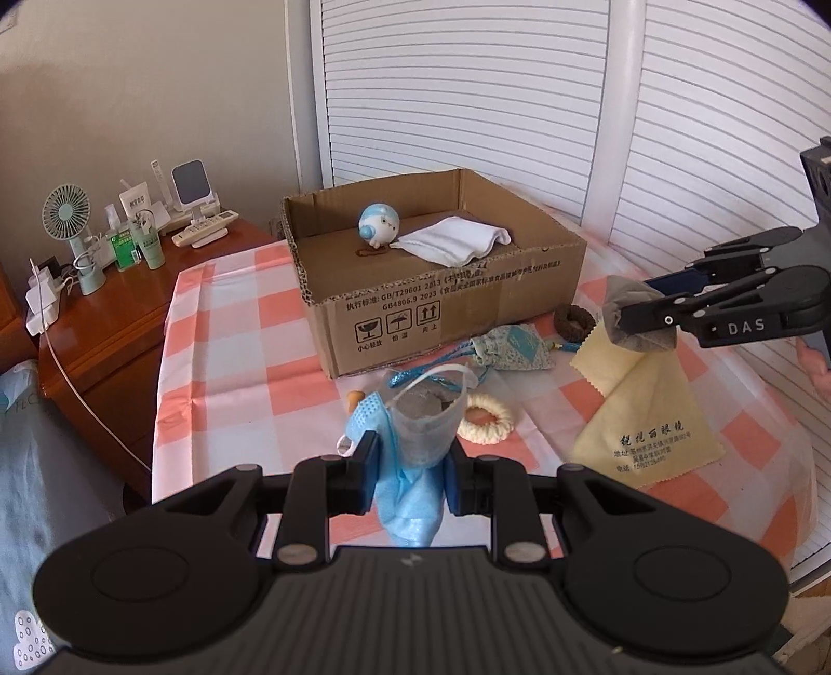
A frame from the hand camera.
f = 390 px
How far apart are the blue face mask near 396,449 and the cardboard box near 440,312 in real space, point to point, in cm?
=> About 18.8 cm
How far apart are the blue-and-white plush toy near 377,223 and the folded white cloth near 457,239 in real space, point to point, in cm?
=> About 9.2 cm
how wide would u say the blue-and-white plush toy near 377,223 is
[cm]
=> About 4.8 cm
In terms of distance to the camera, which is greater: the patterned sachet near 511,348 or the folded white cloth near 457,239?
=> The folded white cloth
